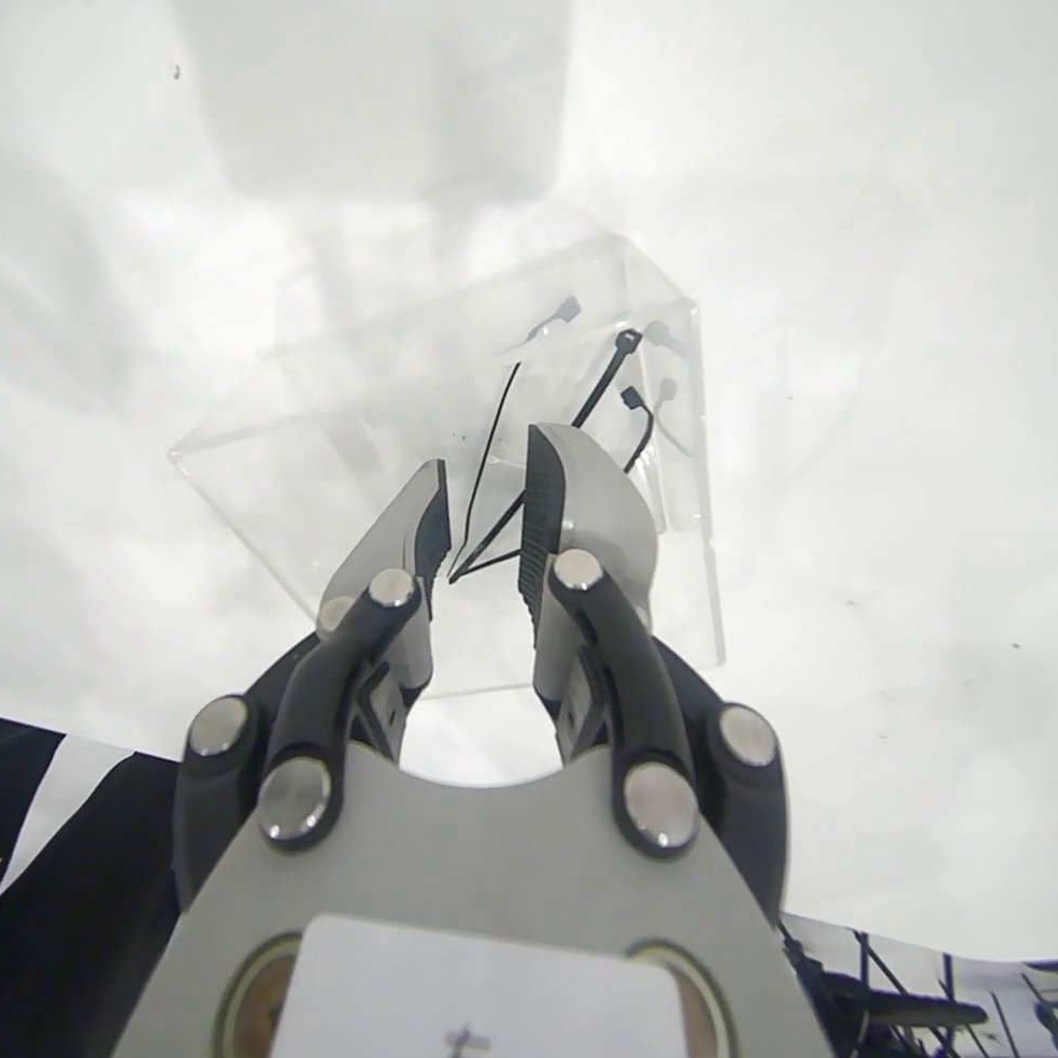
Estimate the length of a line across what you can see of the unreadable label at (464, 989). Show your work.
Physical size ≈ 3.8 cm
Edge pixels: (287, 989), (681, 989)
Size in the image = 681 - 287 = 394 px
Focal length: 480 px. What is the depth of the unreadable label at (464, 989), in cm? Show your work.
Distance = focal length · physical size / size in the image = 480 · 3.8 / 394 = 4.6 cm
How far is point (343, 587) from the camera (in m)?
0.09
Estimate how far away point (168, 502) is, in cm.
14.9
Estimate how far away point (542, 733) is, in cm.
22.4
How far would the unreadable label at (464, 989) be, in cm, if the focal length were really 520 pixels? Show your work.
Distance = focal length · physical size / size in the image = 520 · 3.8 / 394 = 5.0 cm
